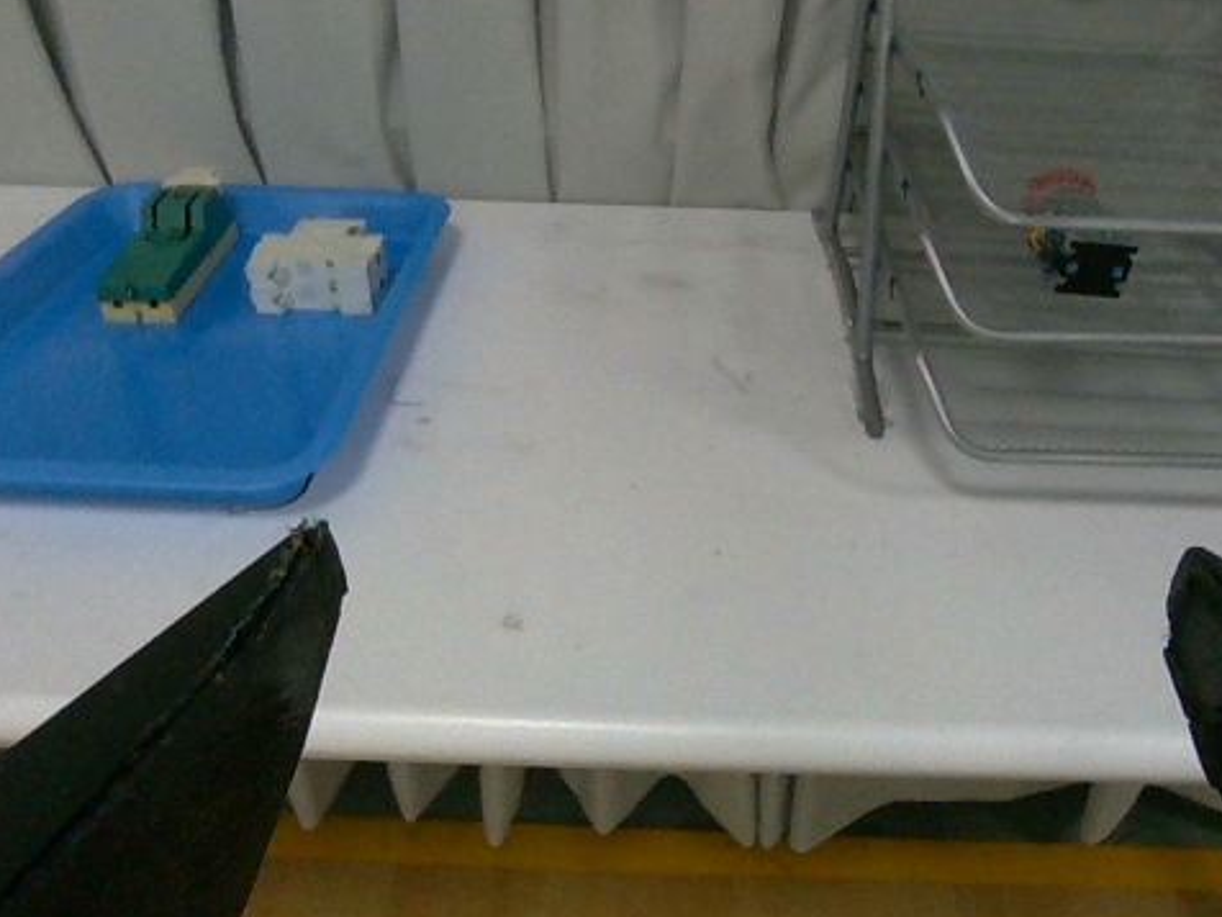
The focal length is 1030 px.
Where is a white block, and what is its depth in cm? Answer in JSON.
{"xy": [322, 265], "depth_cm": 62.0}
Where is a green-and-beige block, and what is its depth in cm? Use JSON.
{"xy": [168, 247], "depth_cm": 64.0}
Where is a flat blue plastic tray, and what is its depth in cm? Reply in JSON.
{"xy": [57, 399], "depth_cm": 55.7}
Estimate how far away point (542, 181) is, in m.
0.762
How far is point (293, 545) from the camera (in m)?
0.092
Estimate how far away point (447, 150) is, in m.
0.741
